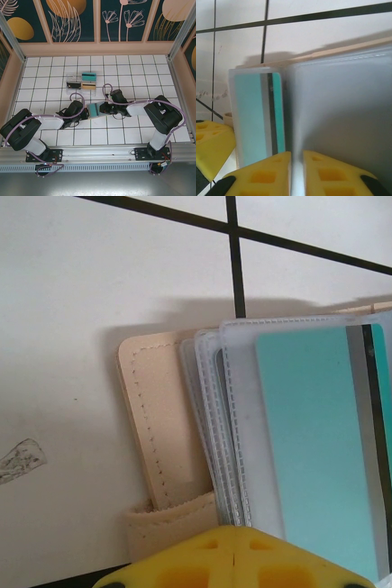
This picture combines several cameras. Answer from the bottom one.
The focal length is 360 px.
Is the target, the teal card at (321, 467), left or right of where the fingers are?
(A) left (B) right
(B) right
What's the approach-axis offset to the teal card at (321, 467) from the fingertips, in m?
0.017 metres
